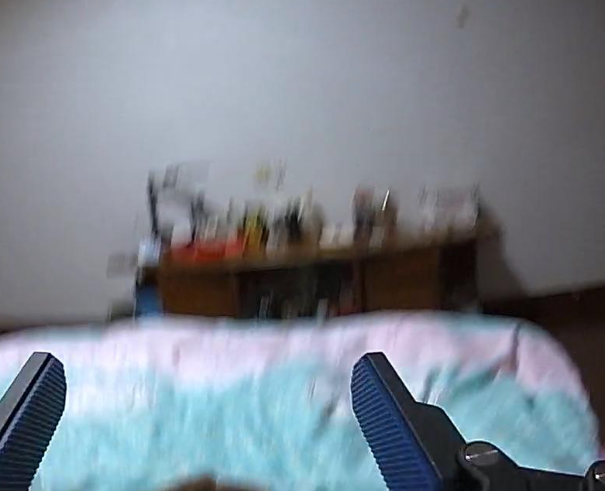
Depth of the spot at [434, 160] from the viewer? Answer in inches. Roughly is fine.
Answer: 102 inches
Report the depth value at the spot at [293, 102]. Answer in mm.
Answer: 2583 millimeters
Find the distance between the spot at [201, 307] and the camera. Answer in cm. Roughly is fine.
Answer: 233 centimeters
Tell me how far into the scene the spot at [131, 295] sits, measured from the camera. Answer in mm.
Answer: 2785 millimeters
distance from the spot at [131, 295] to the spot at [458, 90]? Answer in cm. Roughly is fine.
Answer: 228 centimeters
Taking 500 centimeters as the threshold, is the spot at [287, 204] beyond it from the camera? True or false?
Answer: False
